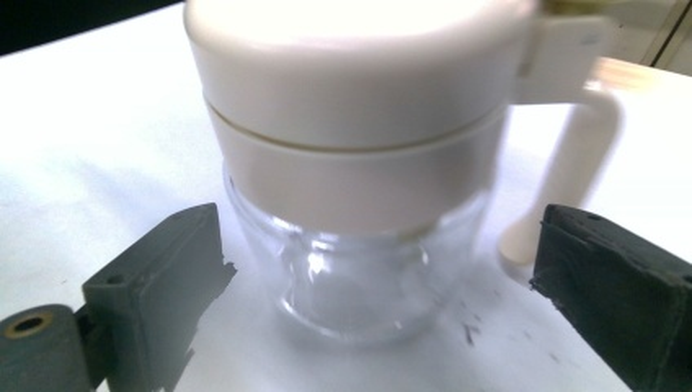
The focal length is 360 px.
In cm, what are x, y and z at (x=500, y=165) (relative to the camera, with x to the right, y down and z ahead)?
(8.8, -1.7, 20.2)

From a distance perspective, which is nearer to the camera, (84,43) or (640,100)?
(640,100)

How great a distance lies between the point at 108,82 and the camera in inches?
11.78

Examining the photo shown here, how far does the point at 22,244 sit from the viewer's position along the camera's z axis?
17.6 cm

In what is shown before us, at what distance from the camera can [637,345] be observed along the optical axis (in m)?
0.067

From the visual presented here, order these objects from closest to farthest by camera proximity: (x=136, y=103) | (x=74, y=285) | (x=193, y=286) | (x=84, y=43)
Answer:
1. (x=193, y=286)
2. (x=74, y=285)
3. (x=136, y=103)
4. (x=84, y=43)

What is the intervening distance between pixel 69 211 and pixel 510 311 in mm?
225

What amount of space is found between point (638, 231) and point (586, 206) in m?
0.023

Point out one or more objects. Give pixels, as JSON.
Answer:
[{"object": "cream handle", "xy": [572, 164]}]

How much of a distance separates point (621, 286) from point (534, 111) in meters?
0.198

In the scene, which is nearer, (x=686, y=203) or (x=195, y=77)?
(x=686, y=203)

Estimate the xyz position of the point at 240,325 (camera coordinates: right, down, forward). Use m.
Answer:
(-0.042, 0.052, 0.141)

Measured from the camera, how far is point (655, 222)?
0.168 meters

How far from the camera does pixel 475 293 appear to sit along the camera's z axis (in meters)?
0.147

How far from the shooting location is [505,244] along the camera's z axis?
0.533ft

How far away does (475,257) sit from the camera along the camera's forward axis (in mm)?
159

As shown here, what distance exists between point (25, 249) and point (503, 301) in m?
0.225

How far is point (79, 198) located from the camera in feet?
0.651
